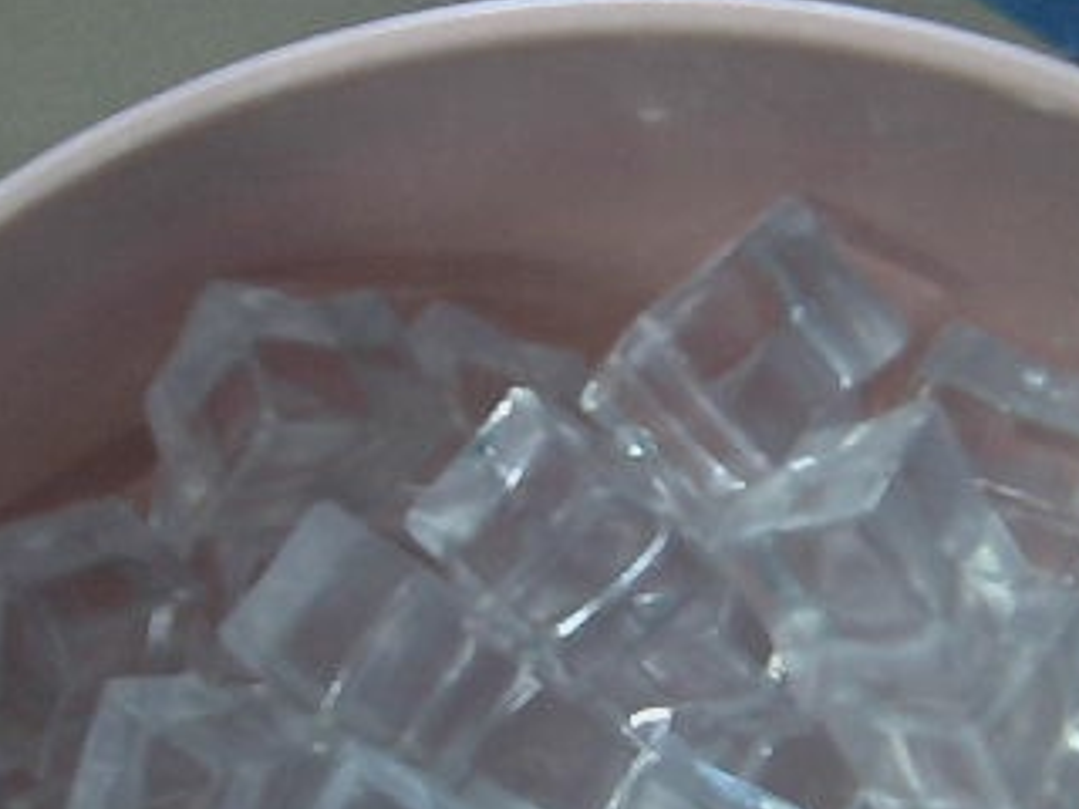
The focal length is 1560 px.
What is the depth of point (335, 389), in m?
0.169
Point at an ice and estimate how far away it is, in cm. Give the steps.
Pixel: (746, 355)
Opposite edges: (634, 451), (856, 275)
Size in the image = √((856 − 634)² + (451 − 275)²) = 283 px
Physical size ≈ 2.8 cm
Depth = focal length × physical size / size in the image = 1560 × 2.8 / 283 = 15.4 cm
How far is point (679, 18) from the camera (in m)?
0.130
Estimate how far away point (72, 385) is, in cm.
16.2
